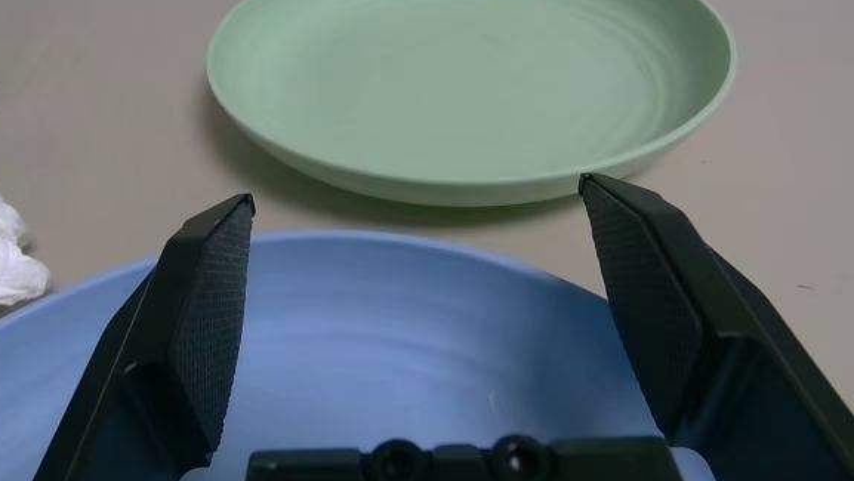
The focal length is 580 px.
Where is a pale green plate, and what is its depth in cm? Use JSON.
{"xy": [468, 65], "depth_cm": 24.4}
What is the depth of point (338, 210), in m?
0.187
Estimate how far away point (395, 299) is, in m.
0.155
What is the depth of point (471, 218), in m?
0.184
